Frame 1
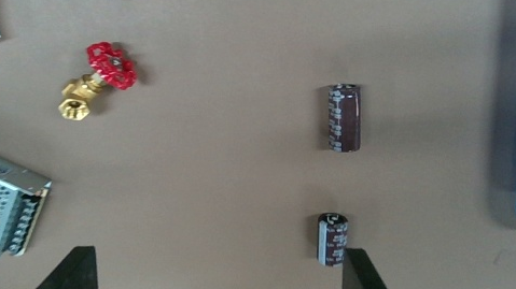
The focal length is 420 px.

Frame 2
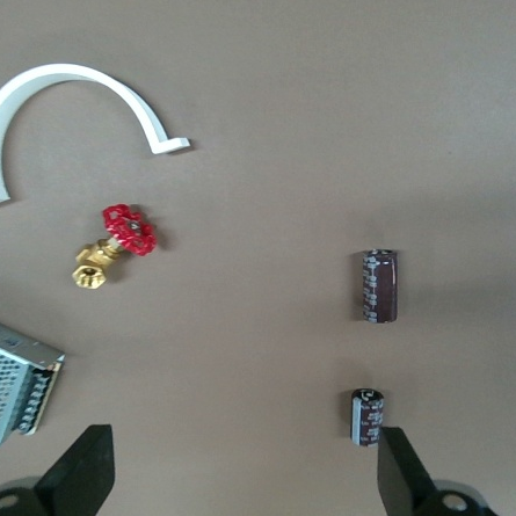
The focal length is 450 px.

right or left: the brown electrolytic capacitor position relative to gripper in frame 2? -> right
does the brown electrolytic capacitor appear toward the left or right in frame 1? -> right
